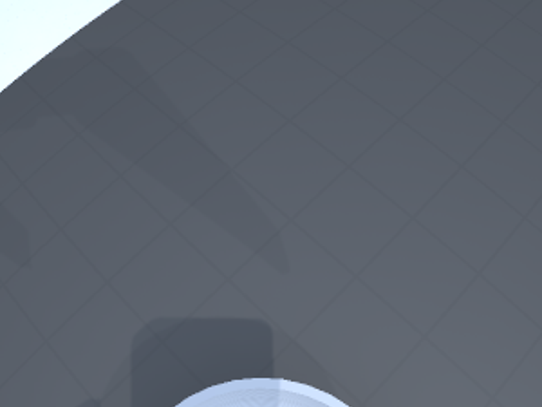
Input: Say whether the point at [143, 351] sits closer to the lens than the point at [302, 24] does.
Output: yep
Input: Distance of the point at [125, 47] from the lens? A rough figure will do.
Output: The camera is 0.24m from the point at [125, 47].
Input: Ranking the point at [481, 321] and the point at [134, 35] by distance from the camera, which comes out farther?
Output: The point at [134, 35] is more distant.
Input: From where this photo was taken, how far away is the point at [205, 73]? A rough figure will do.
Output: Looks like 0.23m.
